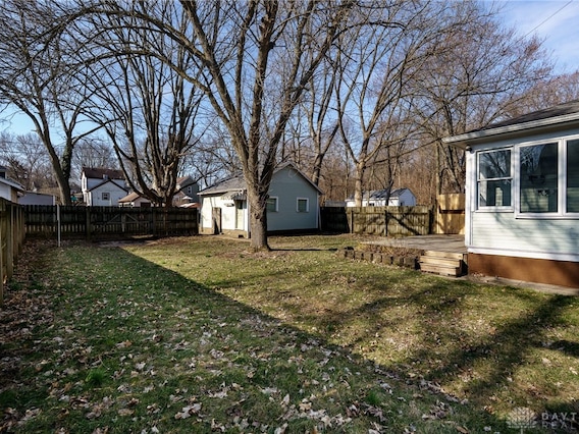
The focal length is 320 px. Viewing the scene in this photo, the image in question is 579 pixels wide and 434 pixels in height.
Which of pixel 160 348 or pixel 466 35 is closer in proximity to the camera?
pixel 160 348

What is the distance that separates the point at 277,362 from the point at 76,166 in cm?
6677

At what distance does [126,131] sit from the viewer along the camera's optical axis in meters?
19.5

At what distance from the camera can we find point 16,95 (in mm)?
10817

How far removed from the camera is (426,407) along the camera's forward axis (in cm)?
276

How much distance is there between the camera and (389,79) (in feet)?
62.8

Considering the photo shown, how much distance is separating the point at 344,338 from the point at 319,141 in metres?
22.0

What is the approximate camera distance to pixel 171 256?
1126 cm

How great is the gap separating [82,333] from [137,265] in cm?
539

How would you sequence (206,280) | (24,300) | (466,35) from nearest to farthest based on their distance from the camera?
(24,300), (206,280), (466,35)

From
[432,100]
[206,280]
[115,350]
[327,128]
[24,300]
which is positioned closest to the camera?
[115,350]

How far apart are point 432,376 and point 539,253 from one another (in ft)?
16.1

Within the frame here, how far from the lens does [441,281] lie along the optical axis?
6.94m

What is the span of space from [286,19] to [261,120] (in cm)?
305

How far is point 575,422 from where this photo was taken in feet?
8.43

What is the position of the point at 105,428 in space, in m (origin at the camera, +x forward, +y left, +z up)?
(2.46, 1.40, -1.61)

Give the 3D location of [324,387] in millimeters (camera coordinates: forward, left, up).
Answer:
(3037, -335, -1616)

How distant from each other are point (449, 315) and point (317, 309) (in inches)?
80.0

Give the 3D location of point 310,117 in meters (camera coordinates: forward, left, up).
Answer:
(25.11, -1.65, 7.77)

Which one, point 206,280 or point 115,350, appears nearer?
point 115,350

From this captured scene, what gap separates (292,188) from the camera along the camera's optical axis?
67.5 ft

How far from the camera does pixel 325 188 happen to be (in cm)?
4515
